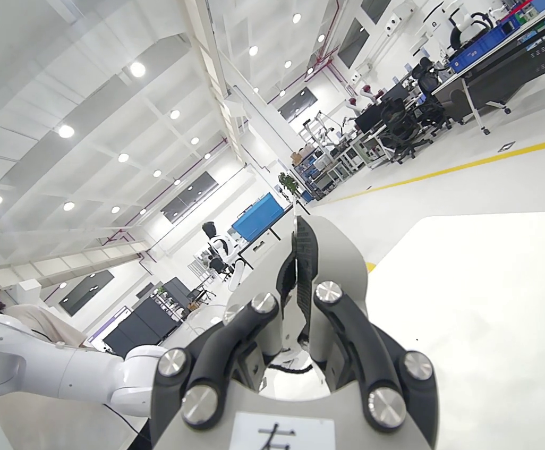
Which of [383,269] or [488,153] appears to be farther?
[488,153]

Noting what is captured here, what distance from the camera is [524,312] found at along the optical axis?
0.918 feet

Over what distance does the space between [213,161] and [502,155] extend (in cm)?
628.2

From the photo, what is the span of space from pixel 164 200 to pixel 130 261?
187.1cm

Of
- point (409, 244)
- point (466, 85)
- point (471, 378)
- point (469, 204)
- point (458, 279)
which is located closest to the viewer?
point (471, 378)

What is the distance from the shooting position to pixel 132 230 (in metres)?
6.985

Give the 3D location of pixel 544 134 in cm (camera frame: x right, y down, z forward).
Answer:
(213.9, -72.3, 174.9)

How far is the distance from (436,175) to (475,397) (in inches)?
125.23

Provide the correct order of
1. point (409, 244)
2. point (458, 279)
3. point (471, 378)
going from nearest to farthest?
point (471, 378) < point (458, 279) < point (409, 244)

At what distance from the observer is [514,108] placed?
2514 millimetres

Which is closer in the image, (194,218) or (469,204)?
(469,204)

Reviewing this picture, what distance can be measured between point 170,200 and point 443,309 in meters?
7.317

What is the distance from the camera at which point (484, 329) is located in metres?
0.305

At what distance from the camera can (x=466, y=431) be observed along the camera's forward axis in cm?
23.3

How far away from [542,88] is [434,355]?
3.683 meters

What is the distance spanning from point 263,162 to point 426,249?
6.640 m

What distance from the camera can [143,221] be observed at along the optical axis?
22.941ft

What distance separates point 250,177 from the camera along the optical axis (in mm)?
6980

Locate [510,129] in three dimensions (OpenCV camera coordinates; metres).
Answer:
(2.332, -0.940, 2.247)

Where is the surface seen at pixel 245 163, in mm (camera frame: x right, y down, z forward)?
(-672, -1701, 6999)

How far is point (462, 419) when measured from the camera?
0.803 ft

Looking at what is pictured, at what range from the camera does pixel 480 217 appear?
48.2 centimetres
